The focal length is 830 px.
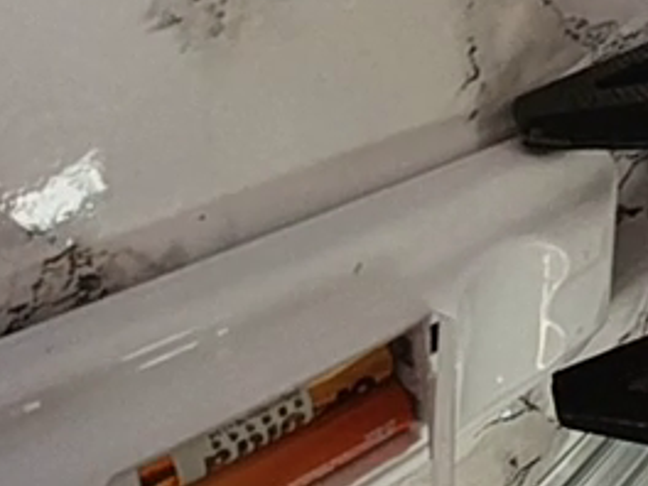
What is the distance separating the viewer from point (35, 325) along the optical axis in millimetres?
105

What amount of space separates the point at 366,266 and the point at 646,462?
0.552ft

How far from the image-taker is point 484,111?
0.476 feet

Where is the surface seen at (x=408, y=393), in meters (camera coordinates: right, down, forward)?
(0.012, 0.023, 0.123)

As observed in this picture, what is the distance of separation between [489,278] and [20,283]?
6.9cm

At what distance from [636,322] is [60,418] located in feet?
0.53

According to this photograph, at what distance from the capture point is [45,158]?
99 mm

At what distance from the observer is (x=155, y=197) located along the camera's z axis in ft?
0.36

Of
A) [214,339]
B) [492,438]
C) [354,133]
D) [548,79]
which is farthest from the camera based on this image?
[492,438]

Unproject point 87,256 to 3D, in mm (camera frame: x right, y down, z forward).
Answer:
(-31, 2, 106)

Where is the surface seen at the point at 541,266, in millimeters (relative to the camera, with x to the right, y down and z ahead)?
(36, 4, 136)

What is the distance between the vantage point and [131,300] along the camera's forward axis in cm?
10.2

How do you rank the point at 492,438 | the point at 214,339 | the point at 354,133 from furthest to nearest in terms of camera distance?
the point at 492,438
the point at 354,133
the point at 214,339

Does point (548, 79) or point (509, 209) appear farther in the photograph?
point (548, 79)

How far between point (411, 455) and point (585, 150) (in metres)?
0.06

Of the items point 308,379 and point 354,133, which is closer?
point 308,379

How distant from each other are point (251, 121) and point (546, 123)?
0.166ft

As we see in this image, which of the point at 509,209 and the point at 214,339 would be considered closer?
the point at 214,339

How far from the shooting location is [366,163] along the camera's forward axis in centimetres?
13.1

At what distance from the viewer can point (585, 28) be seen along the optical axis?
156 millimetres

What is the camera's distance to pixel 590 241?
14.4 cm

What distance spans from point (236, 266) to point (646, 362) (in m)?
0.11

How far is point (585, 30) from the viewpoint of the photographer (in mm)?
156
